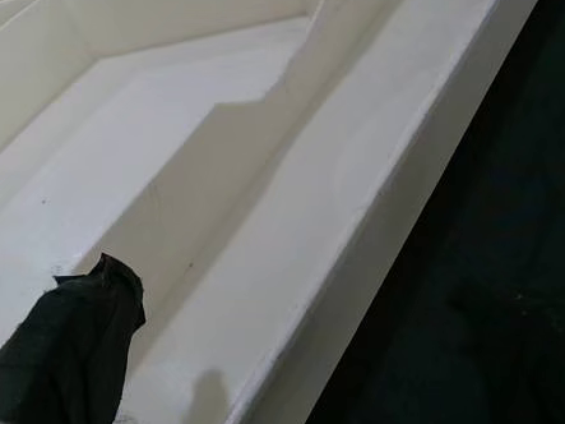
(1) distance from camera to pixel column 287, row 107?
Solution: ~18.1 centimetres
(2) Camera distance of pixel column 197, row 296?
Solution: ~15.6 centimetres
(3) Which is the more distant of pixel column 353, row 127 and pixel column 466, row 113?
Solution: pixel column 353, row 127
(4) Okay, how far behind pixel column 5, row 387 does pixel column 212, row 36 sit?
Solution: ~18.5 centimetres
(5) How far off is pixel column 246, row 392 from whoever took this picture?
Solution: ~9.6 centimetres
